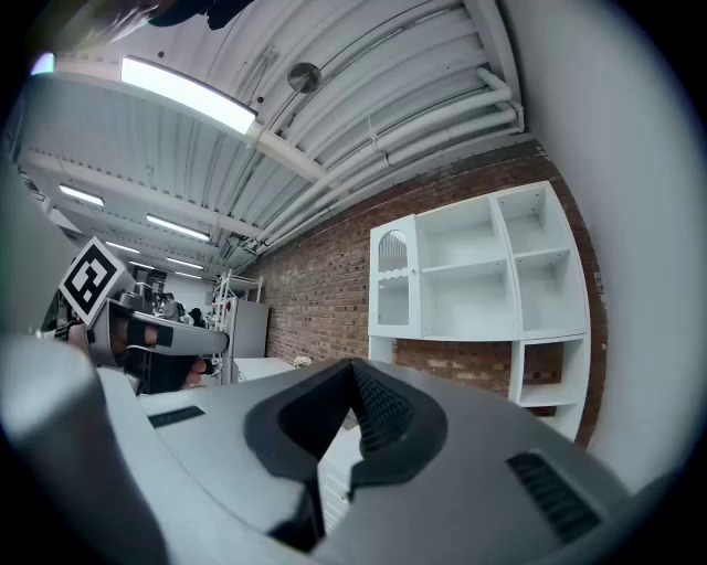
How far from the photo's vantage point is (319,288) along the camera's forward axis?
174.9 centimetres

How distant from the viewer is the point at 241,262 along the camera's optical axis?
3.794 metres

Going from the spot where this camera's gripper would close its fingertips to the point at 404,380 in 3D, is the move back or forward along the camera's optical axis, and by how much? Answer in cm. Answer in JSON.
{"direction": "back", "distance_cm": 3.0}

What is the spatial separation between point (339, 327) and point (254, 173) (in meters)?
2.008

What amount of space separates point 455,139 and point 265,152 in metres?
1.575

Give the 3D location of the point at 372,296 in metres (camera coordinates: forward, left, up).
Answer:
(0.917, -0.101, -0.102)

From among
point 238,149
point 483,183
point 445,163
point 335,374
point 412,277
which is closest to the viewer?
point 335,374

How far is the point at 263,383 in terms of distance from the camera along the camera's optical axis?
0.067m

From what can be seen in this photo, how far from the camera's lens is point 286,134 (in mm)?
1202

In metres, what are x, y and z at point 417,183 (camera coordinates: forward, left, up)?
(1.246, -0.525, 0.795)

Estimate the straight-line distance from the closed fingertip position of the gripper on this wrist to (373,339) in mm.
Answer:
848

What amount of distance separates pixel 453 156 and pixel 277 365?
2.682 metres

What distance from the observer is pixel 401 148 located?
1036 mm

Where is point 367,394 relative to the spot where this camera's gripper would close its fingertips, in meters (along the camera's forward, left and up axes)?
(-0.022, -0.014, -0.014)

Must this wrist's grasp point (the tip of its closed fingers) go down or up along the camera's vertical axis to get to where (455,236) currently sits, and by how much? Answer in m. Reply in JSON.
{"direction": "up", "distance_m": 0.302}

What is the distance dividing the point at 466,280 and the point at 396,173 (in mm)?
1012

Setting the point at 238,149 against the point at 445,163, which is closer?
the point at 445,163

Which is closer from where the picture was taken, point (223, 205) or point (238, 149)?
point (238, 149)

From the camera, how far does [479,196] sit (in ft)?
2.076

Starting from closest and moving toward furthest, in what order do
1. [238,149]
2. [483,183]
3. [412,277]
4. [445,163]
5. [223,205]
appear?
[412,277] < [483,183] < [445,163] < [238,149] < [223,205]

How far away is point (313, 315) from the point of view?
1.731 meters

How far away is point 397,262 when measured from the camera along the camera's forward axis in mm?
865

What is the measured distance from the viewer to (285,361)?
1.892 meters

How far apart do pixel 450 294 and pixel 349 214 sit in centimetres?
130.0

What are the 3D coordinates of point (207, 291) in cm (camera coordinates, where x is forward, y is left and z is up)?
(393.5, 431.8, -40.8)

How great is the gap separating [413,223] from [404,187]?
28.11 inches
